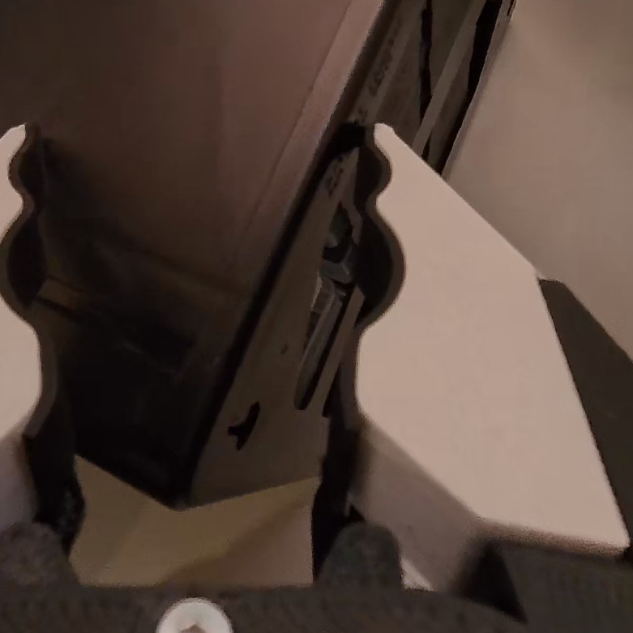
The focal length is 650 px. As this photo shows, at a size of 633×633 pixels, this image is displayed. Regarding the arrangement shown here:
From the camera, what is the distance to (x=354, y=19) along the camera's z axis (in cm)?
13.0

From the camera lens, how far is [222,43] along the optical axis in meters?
0.13

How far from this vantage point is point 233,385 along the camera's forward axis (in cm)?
12.4

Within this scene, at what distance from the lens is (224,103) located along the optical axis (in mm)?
130

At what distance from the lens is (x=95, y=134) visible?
132 millimetres

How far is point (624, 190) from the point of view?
33.3 centimetres

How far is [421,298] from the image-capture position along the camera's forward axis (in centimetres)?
9.2
